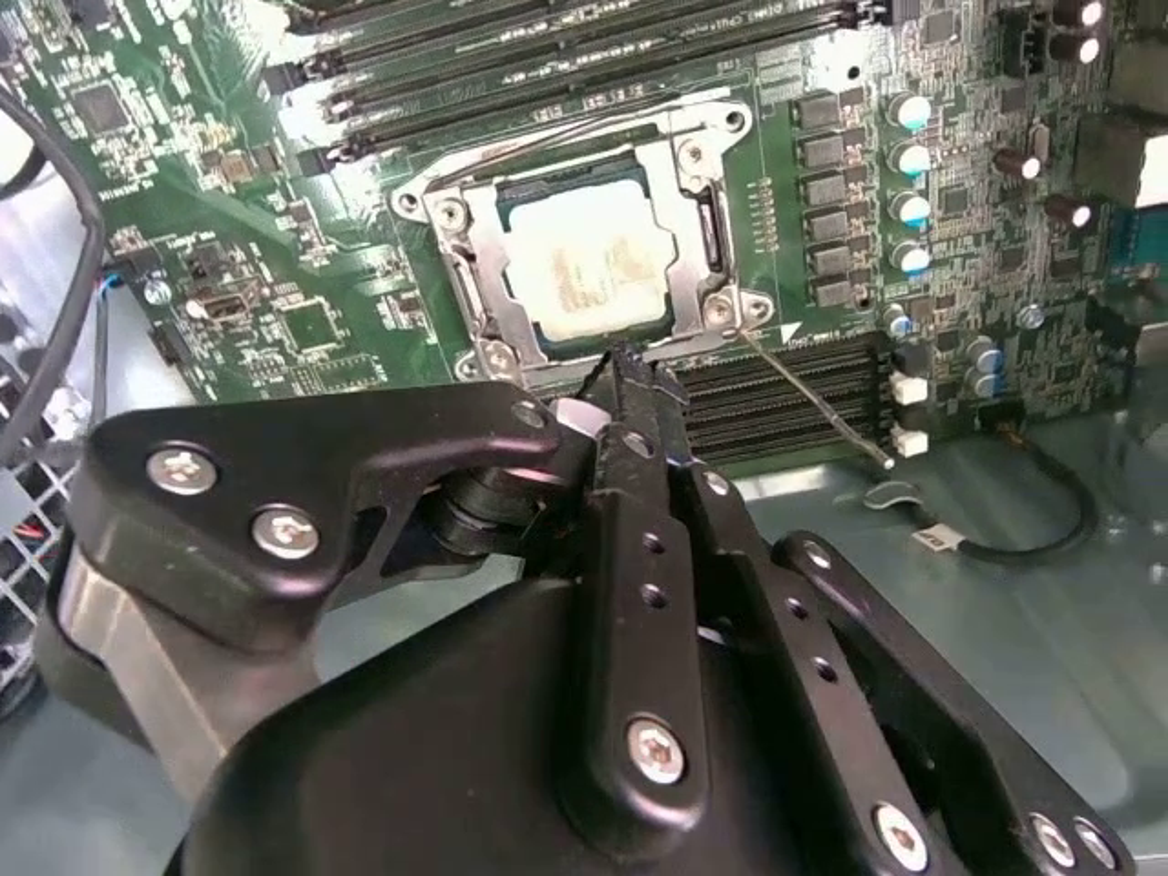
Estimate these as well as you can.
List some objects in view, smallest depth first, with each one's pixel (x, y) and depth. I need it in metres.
1. black memory slot: [803, 24]; 0.181 m
2. silver cylindrical capacitor: [911, 112]; 0.185 m
3. black memory slot: [411, 70]; 0.188 m
4. black cable: [61, 345]; 0.190 m
5. silver cylindrical capacitor: [909, 157]; 0.191 m
6. metal CPU socket bracket: [677, 148]; 0.194 m
7. silver cylindrical capacitor: [911, 208]; 0.198 m
8. black cable: [1086, 524]; 0.198 m
9. silver cylindrical capacitor: [911, 258]; 0.205 m
10. green computer motherboard: [298, 199]; 0.209 m
11. silver cylindrical capacitor: [896, 323]; 0.216 m
12. silver cylindrical capacitor: [982, 354]; 0.221 m
13. silver cylindrical capacitor: [982, 385]; 0.227 m

